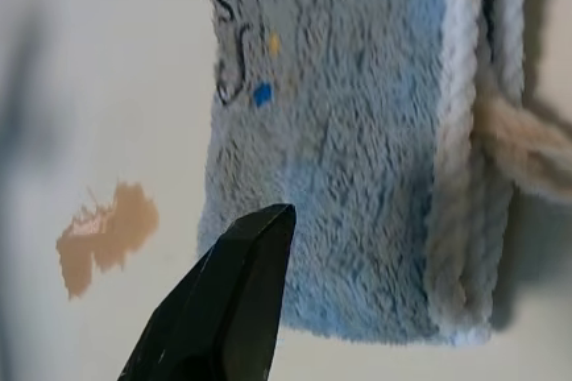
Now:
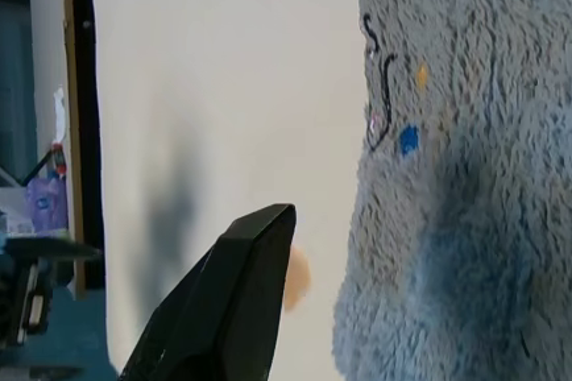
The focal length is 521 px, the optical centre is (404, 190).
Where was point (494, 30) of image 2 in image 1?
[331, 12]
